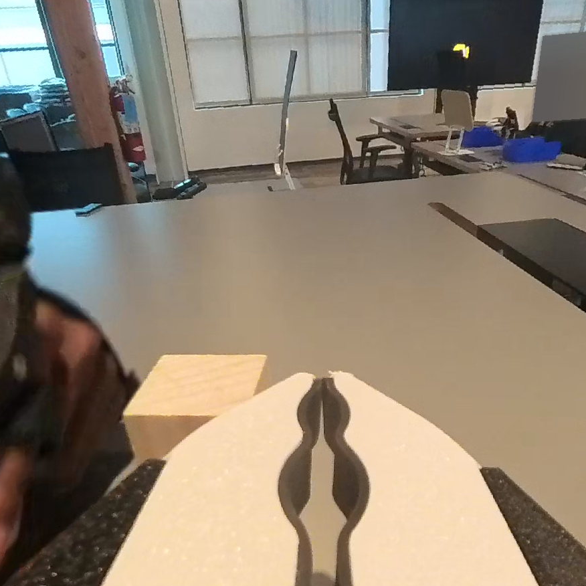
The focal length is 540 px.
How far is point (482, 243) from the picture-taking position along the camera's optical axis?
579mm

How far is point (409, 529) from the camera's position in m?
0.073

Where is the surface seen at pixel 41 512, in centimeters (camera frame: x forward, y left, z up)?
(24.5, 11.8, -10.5)

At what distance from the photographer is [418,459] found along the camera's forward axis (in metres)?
0.090

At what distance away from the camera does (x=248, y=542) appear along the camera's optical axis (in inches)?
2.83

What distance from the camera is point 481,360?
0.351 meters

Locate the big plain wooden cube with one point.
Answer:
(191,403)

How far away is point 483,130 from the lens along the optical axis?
3884 mm

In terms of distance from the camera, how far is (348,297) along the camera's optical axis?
0.466 m

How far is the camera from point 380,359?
1.186ft

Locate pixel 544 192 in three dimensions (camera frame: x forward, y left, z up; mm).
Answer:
(764, -346, 125)
